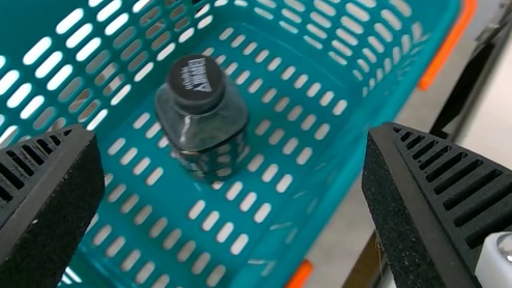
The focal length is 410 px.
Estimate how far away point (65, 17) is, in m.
0.315
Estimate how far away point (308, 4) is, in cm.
42.5
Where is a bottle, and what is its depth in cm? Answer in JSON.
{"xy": [201, 108], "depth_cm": 27.2}
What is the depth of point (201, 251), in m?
0.382
